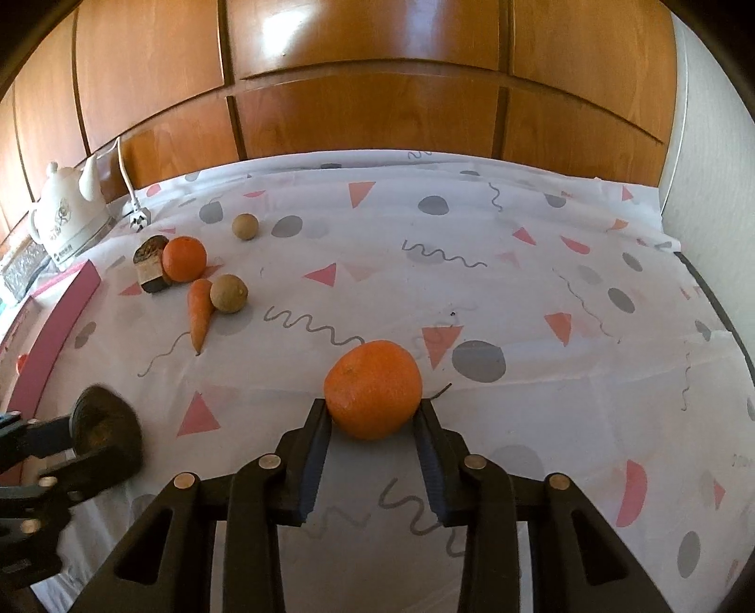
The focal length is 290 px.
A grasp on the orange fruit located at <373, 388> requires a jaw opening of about 0.038 meters.
